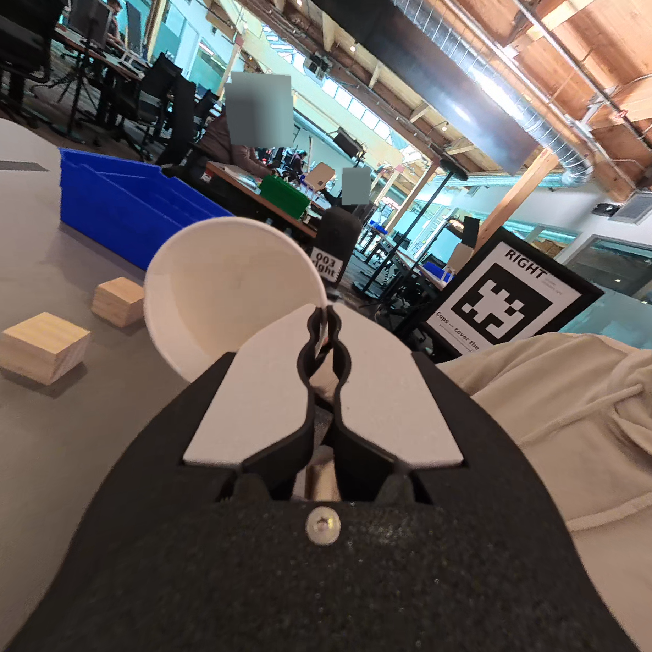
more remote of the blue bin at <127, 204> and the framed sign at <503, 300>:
framed sign
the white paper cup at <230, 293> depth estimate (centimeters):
15.8
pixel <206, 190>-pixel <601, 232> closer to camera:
pixel <206, 190>
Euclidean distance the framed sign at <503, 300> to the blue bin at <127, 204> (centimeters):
75.8
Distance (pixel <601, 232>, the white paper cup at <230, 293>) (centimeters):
529.7
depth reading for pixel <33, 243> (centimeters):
36.7
